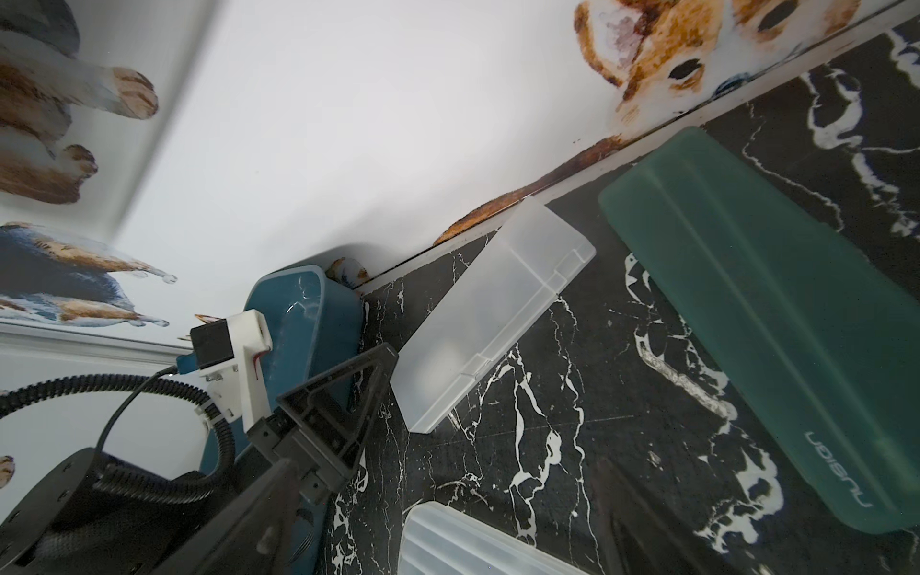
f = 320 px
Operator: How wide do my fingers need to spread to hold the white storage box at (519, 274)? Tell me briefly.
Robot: The white storage box at (519, 274) is roughly 7.2 cm across.
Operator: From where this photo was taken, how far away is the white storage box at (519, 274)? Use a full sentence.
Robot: Seen from the camera, the white storage box at (519, 274) lies at a depth of 25.6 cm.
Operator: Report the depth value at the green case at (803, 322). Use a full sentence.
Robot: The distance from the camera to the green case at (803, 322) is 15.4 cm.
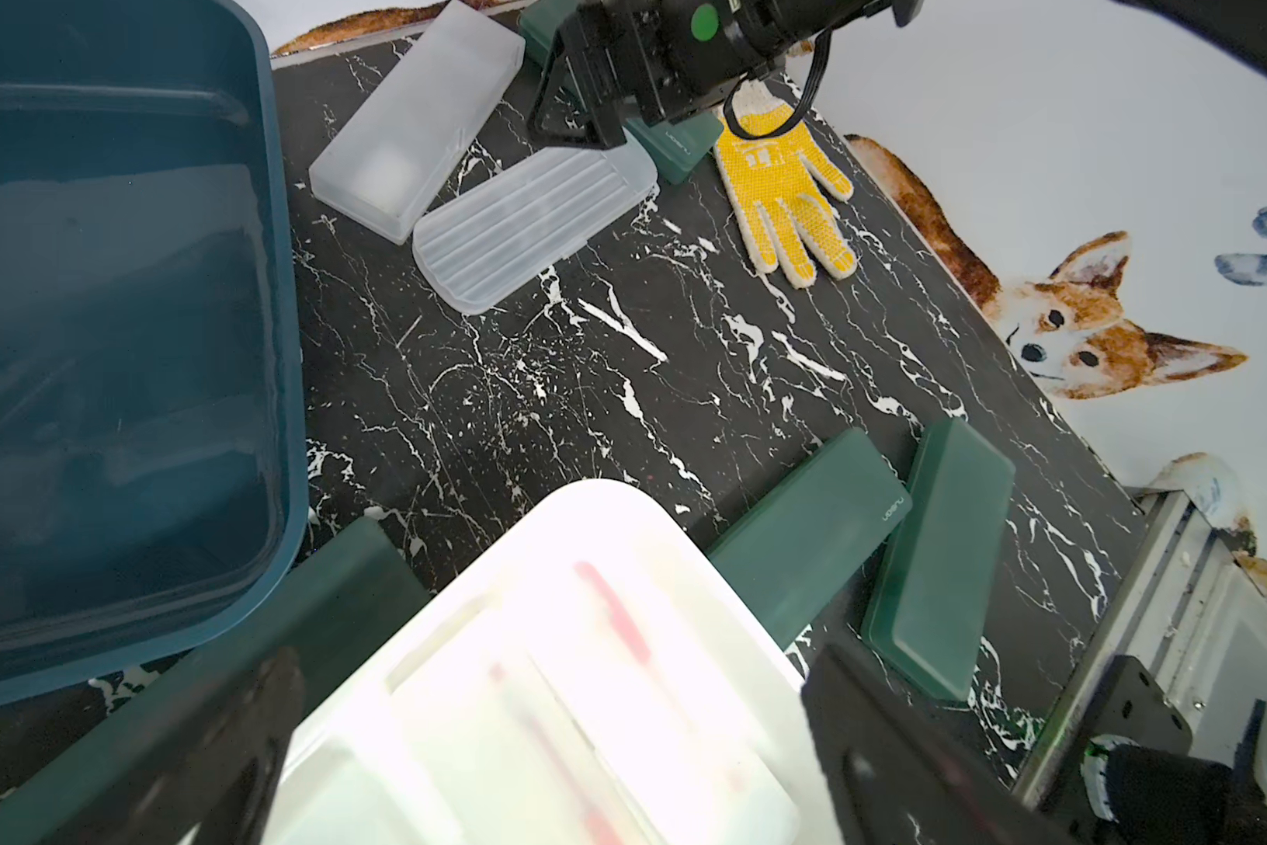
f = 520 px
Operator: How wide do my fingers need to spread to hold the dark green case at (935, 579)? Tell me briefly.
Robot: The dark green case at (935, 579) is roughly 8.1 cm across.
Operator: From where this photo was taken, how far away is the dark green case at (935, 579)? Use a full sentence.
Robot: Seen from the camera, the dark green case at (935, 579) lies at a depth of 37.2 cm.
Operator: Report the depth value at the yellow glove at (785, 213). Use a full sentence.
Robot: The distance from the camera to the yellow glove at (785, 213) is 48.2 cm.
